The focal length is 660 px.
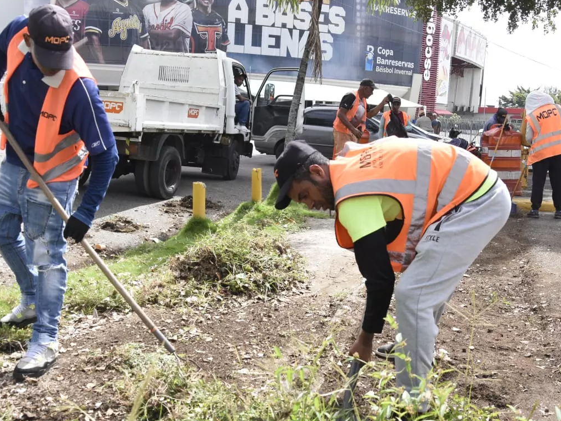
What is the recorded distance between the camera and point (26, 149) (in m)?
3.60

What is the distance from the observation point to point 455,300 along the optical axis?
17.5 ft

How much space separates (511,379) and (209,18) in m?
42.6

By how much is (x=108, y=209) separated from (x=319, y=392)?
618 cm

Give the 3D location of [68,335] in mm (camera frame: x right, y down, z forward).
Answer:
(-1350, 793, 4147)

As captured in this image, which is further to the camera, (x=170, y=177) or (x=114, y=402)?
(x=170, y=177)

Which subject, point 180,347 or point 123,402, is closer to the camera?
point 123,402

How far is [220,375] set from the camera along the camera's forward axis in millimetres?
3632

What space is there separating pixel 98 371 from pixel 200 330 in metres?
0.89

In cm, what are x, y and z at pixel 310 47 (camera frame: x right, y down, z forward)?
(48, -262, 1052)

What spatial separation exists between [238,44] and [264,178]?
32546 mm

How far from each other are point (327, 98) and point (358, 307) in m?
34.0

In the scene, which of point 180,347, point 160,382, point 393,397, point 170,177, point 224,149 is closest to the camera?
point 393,397

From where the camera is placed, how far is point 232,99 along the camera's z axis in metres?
11.8

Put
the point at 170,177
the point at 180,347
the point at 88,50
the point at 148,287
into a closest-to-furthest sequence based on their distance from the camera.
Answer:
the point at 180,347
the point at 148,287
the point at 170,177
the point at 88,50

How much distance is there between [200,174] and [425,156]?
11104mm

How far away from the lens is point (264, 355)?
13.3ft

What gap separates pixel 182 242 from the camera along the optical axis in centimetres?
668

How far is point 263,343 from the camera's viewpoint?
13.7ft

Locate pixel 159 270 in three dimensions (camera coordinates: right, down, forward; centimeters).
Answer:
(-102, 50, 554)

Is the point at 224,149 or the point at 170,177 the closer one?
the point at 170,177

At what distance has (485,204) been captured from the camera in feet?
9.46

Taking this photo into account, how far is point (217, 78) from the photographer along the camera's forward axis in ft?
37.4
